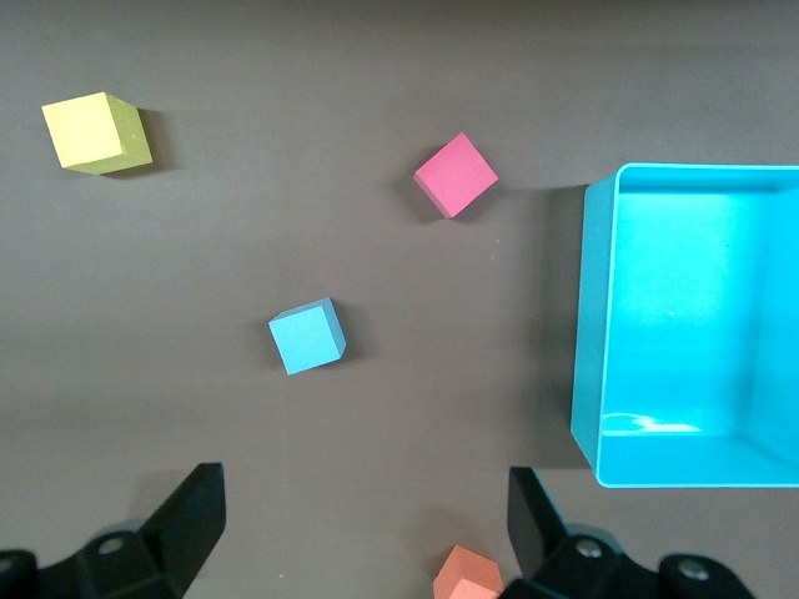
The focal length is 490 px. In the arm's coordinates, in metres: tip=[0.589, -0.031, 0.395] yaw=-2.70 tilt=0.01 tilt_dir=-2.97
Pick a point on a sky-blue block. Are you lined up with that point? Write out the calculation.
Sky-blue block: at (306, 331)
Going straight down, the gripper lands at: (387, 313)
Offset right in the image ≈ -0.083 m
Offset up in the image ≈ -0.009 m
Image right, in the arm's axes = (cos(yaw), sin(yaw)) = (cos(-2.70), sin(-2.70)) = (-0.904, -0.427)
Image up, in the arm's axes = (-sin(yaw), cos(yaw)) = (0.427, -0.904)
Move = offset right × image right + offset up × image up = -0.083 × (-0.904, -0.427) + (-0.009) × (0.427, -0.904) = (0.071, 0.044) m
New position = tip + move = (0.589, -0.031) + (0.071, 0.044) = (0.660, 0.013) m
Length of the move = √(0.071² + 0.044²) = 0.084 m
Lined up (within 0.02 m)? 0.084 ≥ 0.02, so no
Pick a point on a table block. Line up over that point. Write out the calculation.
Table block: at (456, 175)
Going straight down, the gripper lands at: (387, 313)
Offset right in the image ≈ 0.070 m
Offset up in the image ≈ 0.145 m
Image right, in the arm's axes = (cos(yaw), sin(yaw)) = (cos(-2.70), sin(-2.70)) = (-0.904, -0.427)
Image up, in the arm's axes = (-sin(yaw), cos(yaw)) = (0.427, -0.904)
Move = offset right × image right + offset up × image up = 0.070 × (-0.904, -0.427) + 0.145 × (0.427, -0.904) = (-0.001, -0.161) m
New position = tip + move = (0.589, -0.031) + (-0.001, -0.161) = (0.588, -0.192) m
Length of the move = √((-0.001)² + (-0.161)²) = 0.161 m
Lined up before the move (within 0.02 m)? 0.161 ≥ 0.02, so no
